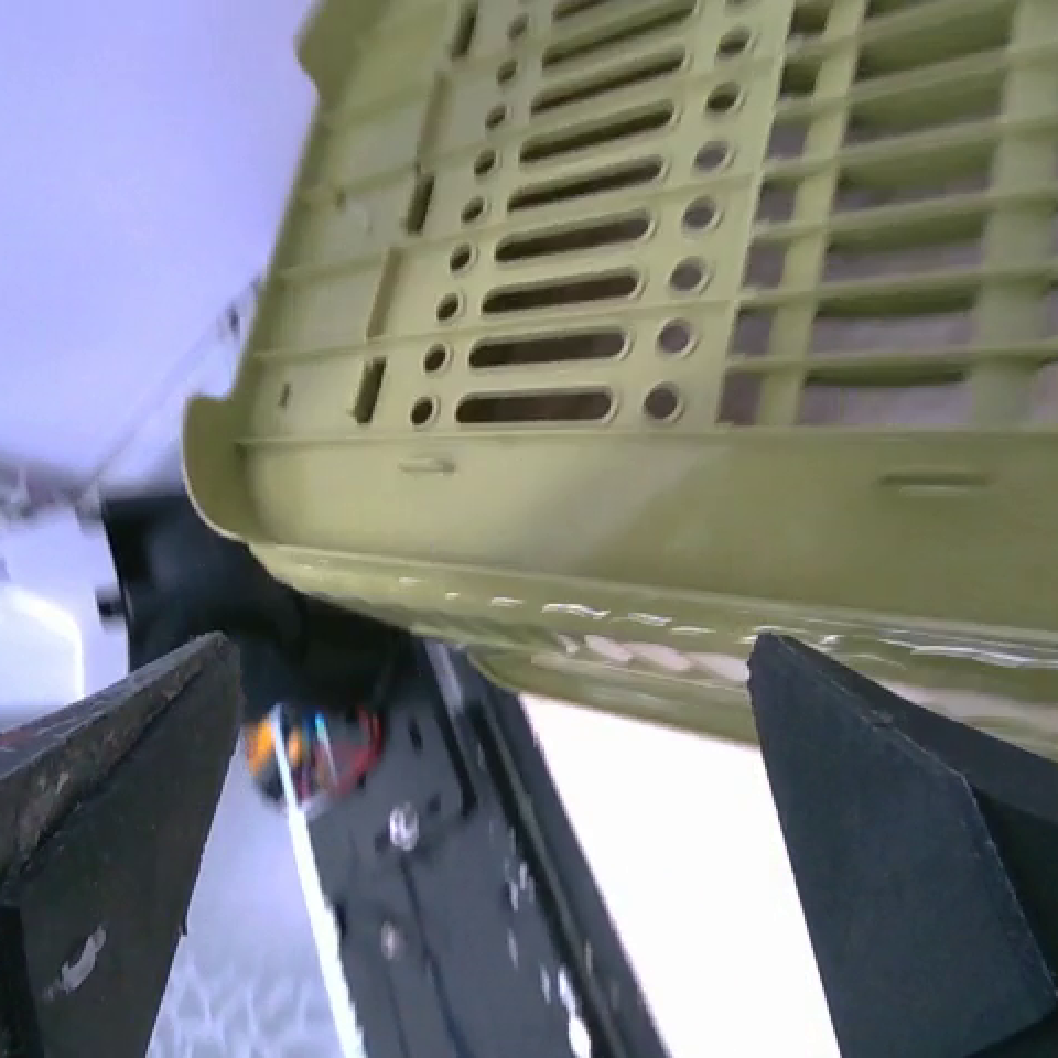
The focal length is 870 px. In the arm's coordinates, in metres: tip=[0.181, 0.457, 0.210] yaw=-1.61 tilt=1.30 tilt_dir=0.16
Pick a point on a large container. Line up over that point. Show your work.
Large container: pixel (691, 325)
Going straight down, the gripper lands at: (615, 689)
Offset right in the picture: about 0.024 m
Offset up in the picture: about 0.078 m
Picture right, in the arm's axes = (cos(yaw), sin(yaw)) = (cos(-1.61), sin(-1.61)) = (-0.039, -0.999)
Picture up, in the arm's axes = (-sin(yaw), cos(yaw)) = (0.999, -0.039)
Move = offset right * picture right + offset up * picture up = 0.024 * (-0.039, -0.999) + 0.078 * (0.999, -0.039) = (0.077, -0.027) m
Target = tip + move = (0.181, 0.457) + (0.077, -0.027) = (0.258, 0.430) m
Distance to move = sqrt(0.077^2 + (-0.027)^2) = 0.082 m
Lined up already (within 0.02 m)? 0.082 >= 0.02, so no
